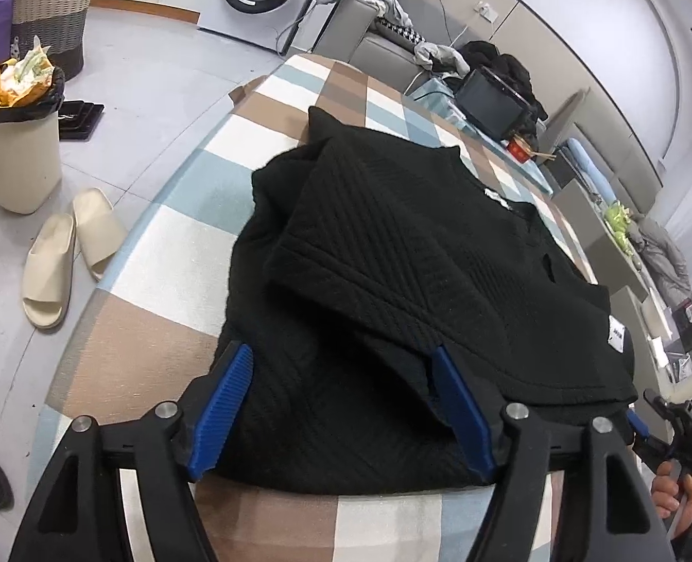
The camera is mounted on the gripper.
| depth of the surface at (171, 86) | 1112mm |
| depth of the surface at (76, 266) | 575mm |
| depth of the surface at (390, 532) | 141mm |
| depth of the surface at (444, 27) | 1829mm |
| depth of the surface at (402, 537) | 142mm |
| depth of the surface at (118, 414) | 118mm |
